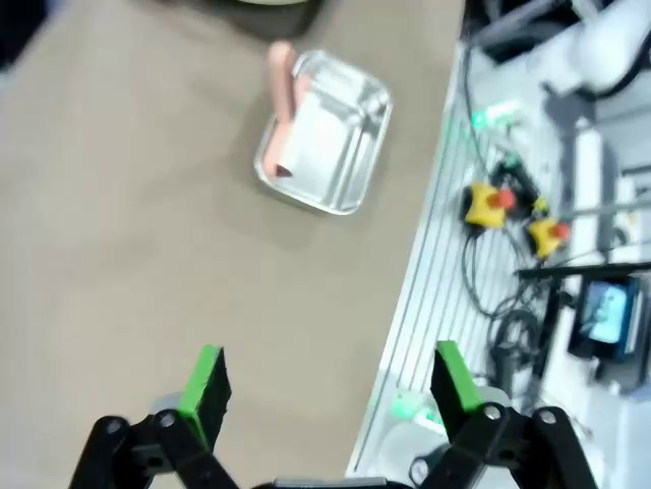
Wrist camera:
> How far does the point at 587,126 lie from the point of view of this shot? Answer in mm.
Around 895 millimetres.
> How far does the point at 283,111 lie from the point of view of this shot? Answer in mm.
Around 349 millimetres.
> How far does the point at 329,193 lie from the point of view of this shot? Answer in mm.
Around 453 millimetres.
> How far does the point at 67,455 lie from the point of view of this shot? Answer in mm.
Around 307 millimetres.
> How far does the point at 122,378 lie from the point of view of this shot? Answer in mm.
Around 346 millimetres.
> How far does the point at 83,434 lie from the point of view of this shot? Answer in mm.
Around 320 millimetres.
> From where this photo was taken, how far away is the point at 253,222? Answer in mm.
The point at 253,222 sits about 417 millimetres away.
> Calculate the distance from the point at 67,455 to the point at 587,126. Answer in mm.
They're about 1403 millimetres apart.
